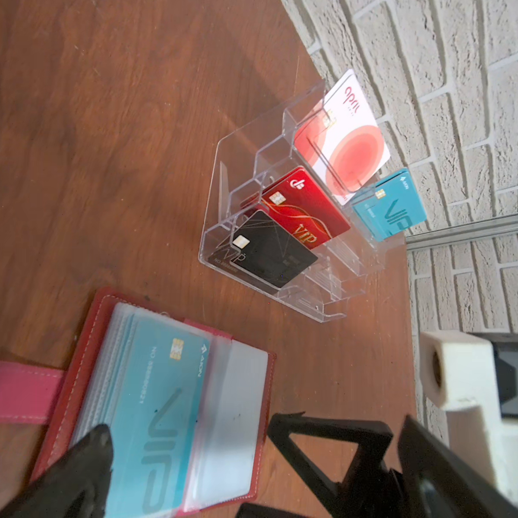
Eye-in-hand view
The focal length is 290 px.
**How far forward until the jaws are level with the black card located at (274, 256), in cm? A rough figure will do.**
15 cm

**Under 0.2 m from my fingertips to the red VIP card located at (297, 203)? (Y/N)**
Y

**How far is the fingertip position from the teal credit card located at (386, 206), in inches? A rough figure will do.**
10 in

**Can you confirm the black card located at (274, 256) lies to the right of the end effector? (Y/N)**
Y

